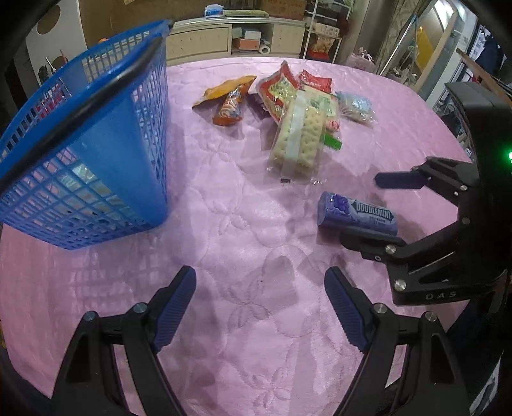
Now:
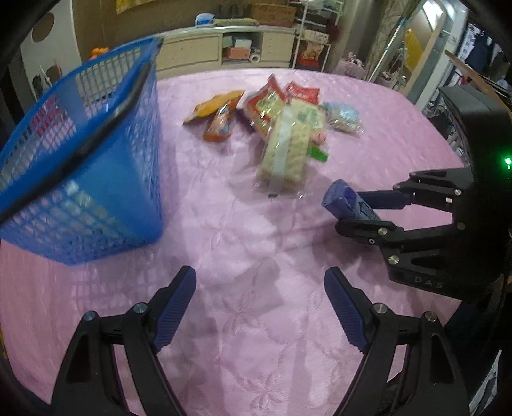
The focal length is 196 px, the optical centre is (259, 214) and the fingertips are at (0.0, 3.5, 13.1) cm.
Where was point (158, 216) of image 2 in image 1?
[164, 199]
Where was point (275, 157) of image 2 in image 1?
[288, 141]
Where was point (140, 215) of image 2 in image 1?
[145, 197]
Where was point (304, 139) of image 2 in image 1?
[318, 125]
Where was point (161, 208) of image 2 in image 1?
[167, 191]
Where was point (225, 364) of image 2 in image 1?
[229, 359]
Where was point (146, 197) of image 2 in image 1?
[151, 178]
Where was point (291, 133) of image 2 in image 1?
[305, 118]
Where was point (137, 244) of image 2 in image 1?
[140, 227]
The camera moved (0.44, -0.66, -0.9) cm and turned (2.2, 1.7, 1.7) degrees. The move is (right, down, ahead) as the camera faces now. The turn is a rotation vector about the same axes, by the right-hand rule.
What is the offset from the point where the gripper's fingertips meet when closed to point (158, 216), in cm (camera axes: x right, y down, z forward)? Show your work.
Match in image 1: (164, 199)
Lens distortion: small
With the camera's turn undone = (164, 199) rotated by (-2.2, -1.7, -1.7) degrees = (157, 209)
Shift in y = 209 - 216 = -7 px, too small to triangulate
Estimated depth ≈ 15.0 cm
Right of the camera ≈ -8.5 cm
Down from the camera ≈ 0.1 cm
Offset = (right, down, depth) - fingertips = (-8.5, 0.1, 15.0) - (0.0, 3.5, 13.1) = (-8.5, -3.4, 1.9) cm
Is that point where the fingertips would close? no
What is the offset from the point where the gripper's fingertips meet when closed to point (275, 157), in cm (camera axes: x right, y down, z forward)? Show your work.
Match in image 1: (288, 141)
Lens distortion: small
With the camera's turn undone = (288, 141) rotated by (-2.2, -1.7, -1.7) degrees = (280, 149)
Shift in y = 149 - 157 = -8 px, too small to triangulate
Estimated depth ≈ 18.5 cm
Right of the camera = (x - centre x) × depth / focal length = (275 - 259) × 18.5 / 196 = 1.5 cm
Down from the camera = (y - centre y) × depth / focal length = (157 - 214) × 18.5 / 196 = -5.4 cm
Offset = (right, down, depth) - fingertips = (1.5, -5.4, 18.5) - (0.0, 3.5, 13.1) = (1.5, -8.9, 5.4) cm
Is that point where the fingertips would close? no
